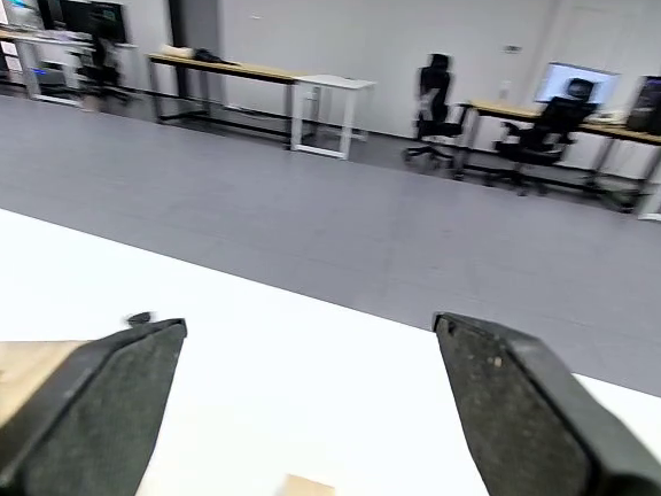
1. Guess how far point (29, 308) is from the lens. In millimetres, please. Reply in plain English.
Measured from the camera, point (29, 308) is 342 millimetres away.
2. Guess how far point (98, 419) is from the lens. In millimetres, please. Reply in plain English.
Measured from the camera, point (98, 419) is 57 millimetres away.
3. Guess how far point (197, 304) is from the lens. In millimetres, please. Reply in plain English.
Measured from the camera, point (197, 304) is 377 millimetres away.
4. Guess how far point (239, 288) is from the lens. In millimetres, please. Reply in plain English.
Measured from the camera, point (239, 288) is 409 millimetres away.
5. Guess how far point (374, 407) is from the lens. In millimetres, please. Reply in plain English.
Measured from the camera, point (374, 407) is 289 millimetres away.
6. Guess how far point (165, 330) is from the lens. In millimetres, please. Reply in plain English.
Measured from the camera, point (165, 330) is 83 millimetres away.
